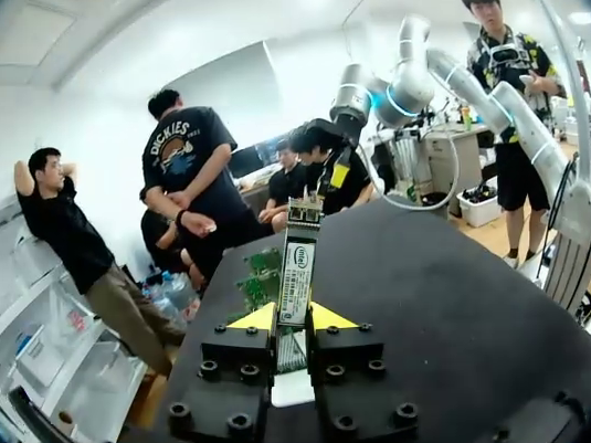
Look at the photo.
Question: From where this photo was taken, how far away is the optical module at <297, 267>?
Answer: 111 millimeters

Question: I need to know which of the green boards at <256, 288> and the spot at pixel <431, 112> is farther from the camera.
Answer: the spot at pixel <431, 112>

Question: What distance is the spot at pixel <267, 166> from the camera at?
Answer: 3059 millimeters

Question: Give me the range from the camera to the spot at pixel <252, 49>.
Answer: 2522 millimeters

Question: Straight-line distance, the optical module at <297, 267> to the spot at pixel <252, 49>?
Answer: 3449 millimeters

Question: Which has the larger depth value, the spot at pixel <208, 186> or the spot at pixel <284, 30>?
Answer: the spot at pixel <284, 30>

